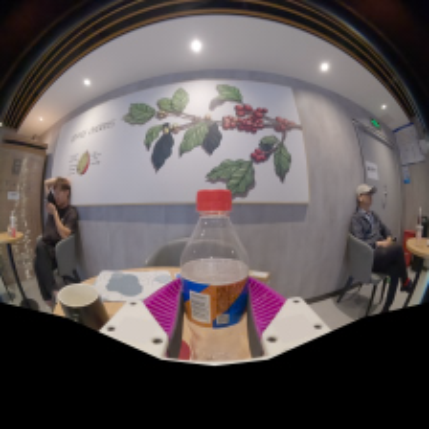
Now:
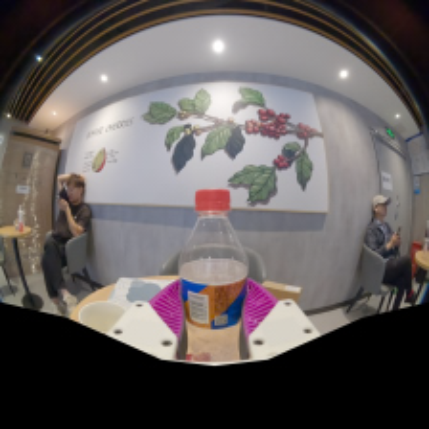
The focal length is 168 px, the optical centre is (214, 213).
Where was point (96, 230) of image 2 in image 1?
[83, 232]
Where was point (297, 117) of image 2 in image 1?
[275, 111]
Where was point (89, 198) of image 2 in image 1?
[75, 200]
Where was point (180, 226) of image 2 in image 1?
[162, 223]
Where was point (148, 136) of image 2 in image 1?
[129, 137]
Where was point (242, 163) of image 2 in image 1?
[219, 158]
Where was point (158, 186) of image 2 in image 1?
[139, 185]
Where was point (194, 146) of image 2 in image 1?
[172, 144]
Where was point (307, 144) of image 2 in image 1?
[285, 137]
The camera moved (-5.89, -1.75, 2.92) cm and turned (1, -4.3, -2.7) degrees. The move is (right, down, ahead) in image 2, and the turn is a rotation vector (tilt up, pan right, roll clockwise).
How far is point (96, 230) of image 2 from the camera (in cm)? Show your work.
Same point in image 1: (83, 232)
Lens distortion: too large to triangulate
Depth by eye: about 148.8 cm
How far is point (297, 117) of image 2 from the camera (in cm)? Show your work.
Same point in image 1: (275, 111)
Lens distortion: too large to triangulate
Depth by eye: about 114.7 cm
